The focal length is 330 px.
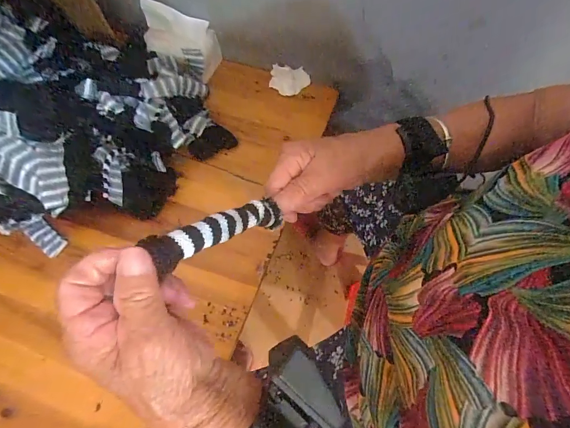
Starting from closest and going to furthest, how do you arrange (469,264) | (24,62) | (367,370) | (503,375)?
(503,375) → (469,264) → (367,370) → (24,62)

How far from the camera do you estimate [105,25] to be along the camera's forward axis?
616mm

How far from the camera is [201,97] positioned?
634mm

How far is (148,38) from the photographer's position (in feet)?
2.134

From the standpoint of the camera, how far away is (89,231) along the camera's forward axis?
1.915 ft

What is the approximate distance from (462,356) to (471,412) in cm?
3.4

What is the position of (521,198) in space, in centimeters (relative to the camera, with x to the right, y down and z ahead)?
(18.6, -1.2, 24.8)

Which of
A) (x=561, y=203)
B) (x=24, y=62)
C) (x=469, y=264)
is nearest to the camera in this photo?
(x=561, y=203)

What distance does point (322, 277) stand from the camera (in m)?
1.006

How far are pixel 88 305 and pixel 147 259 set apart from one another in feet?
0.135

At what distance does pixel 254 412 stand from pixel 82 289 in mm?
131

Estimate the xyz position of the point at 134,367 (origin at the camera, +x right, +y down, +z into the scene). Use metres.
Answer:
(-0.083, 0.085, 0.193)

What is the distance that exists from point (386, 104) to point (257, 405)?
0.589m

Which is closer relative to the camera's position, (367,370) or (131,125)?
(367,370)

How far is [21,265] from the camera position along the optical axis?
56.5 centimetres

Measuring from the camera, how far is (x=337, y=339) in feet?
1.593

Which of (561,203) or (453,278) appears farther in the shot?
(453,278)

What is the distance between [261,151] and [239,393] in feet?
1.551

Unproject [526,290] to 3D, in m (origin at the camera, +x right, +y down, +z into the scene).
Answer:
(0.153, 0.048, 0.199)

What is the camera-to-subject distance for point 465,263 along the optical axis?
25.8cm

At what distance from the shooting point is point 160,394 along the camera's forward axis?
0.198 meters

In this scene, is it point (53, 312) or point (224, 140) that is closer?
point (53, 312)

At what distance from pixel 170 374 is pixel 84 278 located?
76 millimetres
